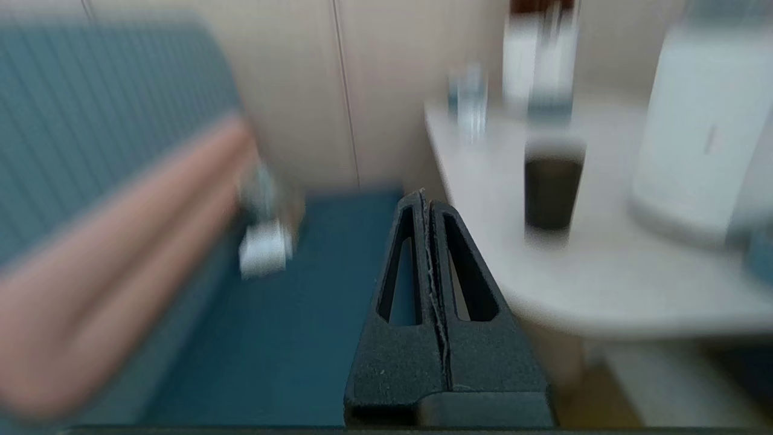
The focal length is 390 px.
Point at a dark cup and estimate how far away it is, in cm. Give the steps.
Position in the image: (551, 171)
Edge pixels: (553, 155), (553, 230)
Size in the image = 230 − 155 = 75 px
Real size ≈ 10.5 cm
Distance from the camera = focal length × real size ÷ size in the image = 390 × 10.5 ÷ 75 = 54.6 cm
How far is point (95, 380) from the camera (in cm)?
61.3
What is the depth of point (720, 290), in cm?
43.9
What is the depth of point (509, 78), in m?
1.264
